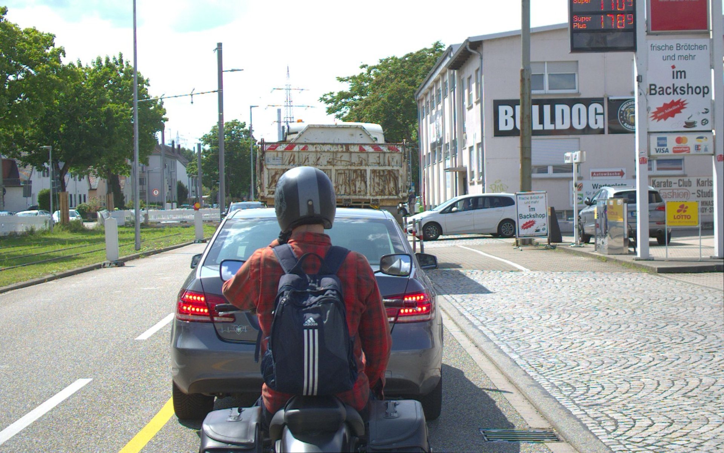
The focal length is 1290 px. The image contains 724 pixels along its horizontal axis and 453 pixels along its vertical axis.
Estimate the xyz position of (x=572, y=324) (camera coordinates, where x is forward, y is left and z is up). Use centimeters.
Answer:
(1498, -247, -118)

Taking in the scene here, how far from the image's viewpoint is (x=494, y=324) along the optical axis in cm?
1552

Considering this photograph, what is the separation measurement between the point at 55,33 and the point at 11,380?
169 feet

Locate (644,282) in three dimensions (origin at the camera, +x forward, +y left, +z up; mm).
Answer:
(21464, -4726, -992)

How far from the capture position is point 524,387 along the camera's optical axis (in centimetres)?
1070

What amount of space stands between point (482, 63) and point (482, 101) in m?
2.09

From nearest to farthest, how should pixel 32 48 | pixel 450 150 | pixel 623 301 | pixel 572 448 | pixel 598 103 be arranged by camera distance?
pixel 572 448 → pixel 623 301 → pixel 598 103 → pixel 32 48 → pixel 450 150

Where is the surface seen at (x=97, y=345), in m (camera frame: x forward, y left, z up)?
(13.69, 2.78, -1.31)

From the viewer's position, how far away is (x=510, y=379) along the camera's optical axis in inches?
442

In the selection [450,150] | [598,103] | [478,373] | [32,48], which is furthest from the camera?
[450,150]

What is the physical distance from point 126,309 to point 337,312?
1365 cm

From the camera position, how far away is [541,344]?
1337 cm

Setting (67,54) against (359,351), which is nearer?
(359,351)

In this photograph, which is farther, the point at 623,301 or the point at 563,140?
the point at 563,140

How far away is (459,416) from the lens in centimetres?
929

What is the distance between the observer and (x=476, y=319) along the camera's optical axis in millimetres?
16188

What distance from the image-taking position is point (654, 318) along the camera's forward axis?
15149 millimetres

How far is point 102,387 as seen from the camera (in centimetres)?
1054

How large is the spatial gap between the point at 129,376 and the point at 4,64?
47344 mm

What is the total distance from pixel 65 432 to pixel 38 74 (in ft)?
181

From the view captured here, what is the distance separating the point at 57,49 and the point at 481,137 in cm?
1992

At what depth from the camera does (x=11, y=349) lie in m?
13.5
